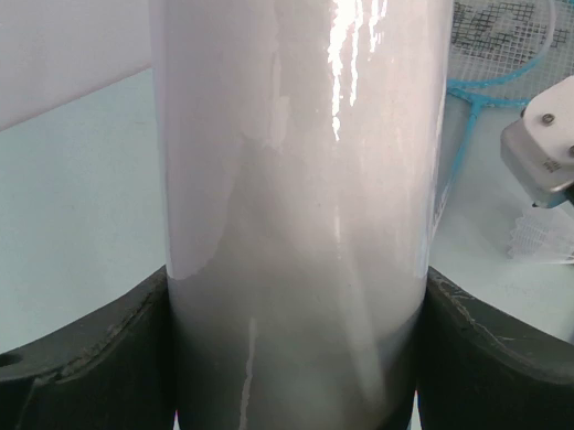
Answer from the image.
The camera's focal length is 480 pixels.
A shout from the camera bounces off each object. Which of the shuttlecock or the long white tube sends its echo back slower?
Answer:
The shuttlecock.
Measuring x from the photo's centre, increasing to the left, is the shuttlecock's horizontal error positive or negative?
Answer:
Negative.
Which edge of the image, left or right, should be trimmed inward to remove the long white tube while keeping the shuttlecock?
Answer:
Left.
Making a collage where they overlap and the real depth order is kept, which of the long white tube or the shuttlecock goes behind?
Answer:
The shuttlecock.
